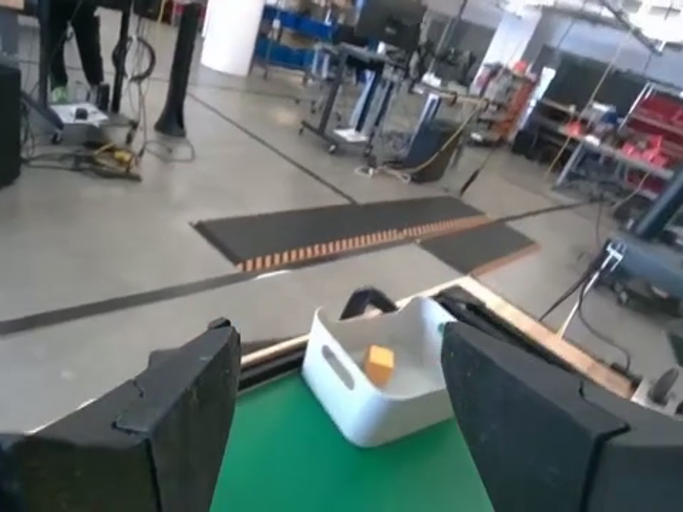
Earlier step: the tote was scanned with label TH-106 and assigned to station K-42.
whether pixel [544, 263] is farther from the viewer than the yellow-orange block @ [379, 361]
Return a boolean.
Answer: True
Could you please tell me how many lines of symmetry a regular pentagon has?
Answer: A regular pentagon has five lines of symmetry.
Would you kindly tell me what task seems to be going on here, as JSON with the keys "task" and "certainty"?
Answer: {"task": "picking a block out of a bin or having just placed it there", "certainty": "medium"}
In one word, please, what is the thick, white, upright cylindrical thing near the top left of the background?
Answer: Pillar
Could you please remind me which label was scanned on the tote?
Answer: It was TH-106.
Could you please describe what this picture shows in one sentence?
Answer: A gripper's two dark jaws are held over a green surface with a white bin containing a small yellow-orange block, in a workshop-like room with equipment and shelves in the background.
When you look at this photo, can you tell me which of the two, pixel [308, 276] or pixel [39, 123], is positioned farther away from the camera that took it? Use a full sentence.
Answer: Comparing pixel [39, 123] and pixel [308, 276], the more distant object is pixel [39, 123].
